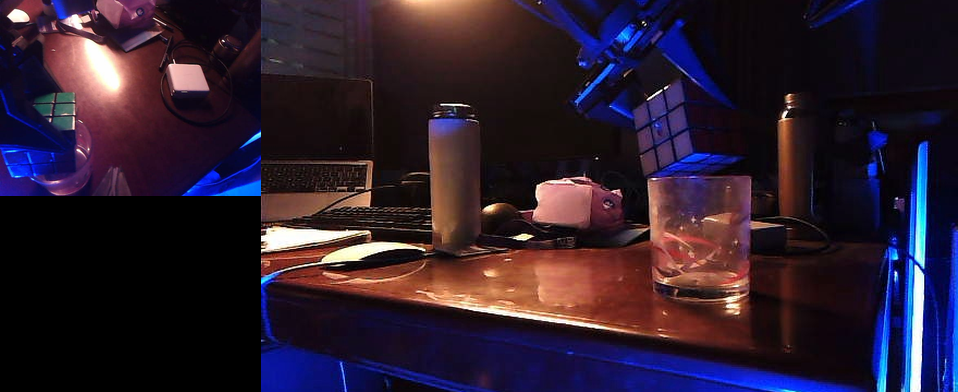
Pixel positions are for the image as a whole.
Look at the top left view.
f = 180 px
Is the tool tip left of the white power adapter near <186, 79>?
Yes
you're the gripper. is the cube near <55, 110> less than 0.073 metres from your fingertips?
No
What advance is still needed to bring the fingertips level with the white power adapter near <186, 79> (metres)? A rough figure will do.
0.30 metres
